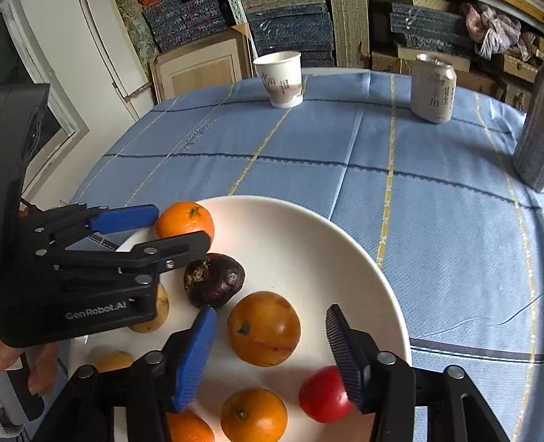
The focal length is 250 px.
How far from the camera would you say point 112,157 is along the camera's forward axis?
0.419 m

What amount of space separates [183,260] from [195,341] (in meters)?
0.066

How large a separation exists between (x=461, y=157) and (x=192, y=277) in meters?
0.315

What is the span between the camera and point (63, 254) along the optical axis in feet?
0.287

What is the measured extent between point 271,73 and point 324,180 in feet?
0.665

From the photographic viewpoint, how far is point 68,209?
14.3 cm

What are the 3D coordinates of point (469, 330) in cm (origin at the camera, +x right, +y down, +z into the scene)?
(14.4, 7.4, 12.4)

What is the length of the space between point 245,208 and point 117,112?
55.96 inches

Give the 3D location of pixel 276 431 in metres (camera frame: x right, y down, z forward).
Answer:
(0.002, 0.104, 0.091)

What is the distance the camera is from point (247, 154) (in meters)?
0.305

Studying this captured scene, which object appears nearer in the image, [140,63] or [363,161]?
[363,161]

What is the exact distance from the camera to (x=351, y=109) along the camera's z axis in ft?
1.086

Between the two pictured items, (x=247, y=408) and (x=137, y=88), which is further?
(x=137, y=88)

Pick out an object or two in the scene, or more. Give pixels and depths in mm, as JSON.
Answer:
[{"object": "red tomato", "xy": [325, 394], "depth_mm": 100}, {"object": "smooth orange-yellow fruit", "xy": [263, 328], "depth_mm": 114}]

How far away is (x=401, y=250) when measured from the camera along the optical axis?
0.178 m

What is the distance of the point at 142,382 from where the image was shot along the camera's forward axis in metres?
0.054

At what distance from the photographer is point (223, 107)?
43.2 centimetres

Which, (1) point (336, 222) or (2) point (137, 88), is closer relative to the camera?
(1) point (336, 222)
